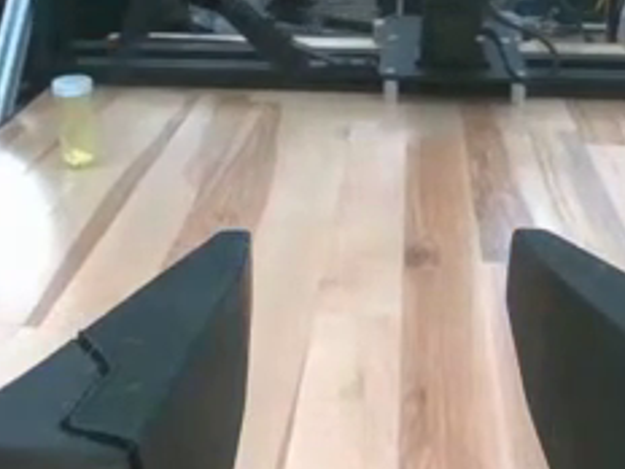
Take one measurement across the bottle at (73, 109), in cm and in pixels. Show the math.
True size ~ 6.4 cm
Edge pixels: (71, 75), (78, 164)
Size in pixels = sqrt((78 - 71)**2 + (164 - 75)**2) = 89 px
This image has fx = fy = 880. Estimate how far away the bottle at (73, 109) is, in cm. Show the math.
Distance from the camera = focal length * true size / size in pixels = 880 * 6.4 / 89 = 63.3 cm
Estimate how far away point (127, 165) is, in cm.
63.1
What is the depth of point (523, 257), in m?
0.102
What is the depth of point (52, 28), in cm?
78.5
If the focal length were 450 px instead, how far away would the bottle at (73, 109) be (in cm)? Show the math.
Distance from the camera = focal length * true size / size in pixels = 450 * 6.4 / 89 = 32.4 cm
